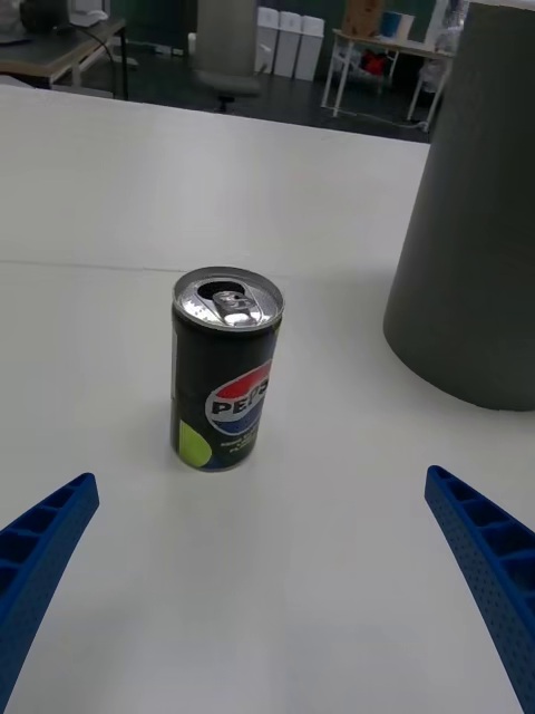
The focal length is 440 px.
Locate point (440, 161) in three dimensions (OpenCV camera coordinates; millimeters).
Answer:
(112, -127, 279)

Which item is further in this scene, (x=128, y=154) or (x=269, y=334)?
(x=128, y=154)

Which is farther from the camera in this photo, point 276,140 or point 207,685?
point 276,140

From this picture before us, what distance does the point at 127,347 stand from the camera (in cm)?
32.4

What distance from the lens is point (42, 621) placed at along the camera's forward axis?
18.5cm

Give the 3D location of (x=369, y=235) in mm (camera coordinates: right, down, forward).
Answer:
(128, -153, 540)

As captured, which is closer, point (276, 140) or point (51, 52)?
point (276, 140)

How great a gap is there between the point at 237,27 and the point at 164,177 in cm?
299.6

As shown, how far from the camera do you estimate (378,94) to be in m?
5.369

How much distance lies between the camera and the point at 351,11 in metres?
3.993

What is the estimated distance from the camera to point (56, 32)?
1.690 meters

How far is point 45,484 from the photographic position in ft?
0.761

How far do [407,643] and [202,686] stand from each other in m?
0.094

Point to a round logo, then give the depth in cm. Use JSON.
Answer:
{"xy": [226, 382], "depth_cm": 20.6}

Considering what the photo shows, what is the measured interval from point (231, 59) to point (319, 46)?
260.3 centimetres

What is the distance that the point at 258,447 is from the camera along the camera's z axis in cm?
27.2

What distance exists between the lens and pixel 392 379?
1.116 ft

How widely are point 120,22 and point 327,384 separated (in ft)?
8.949
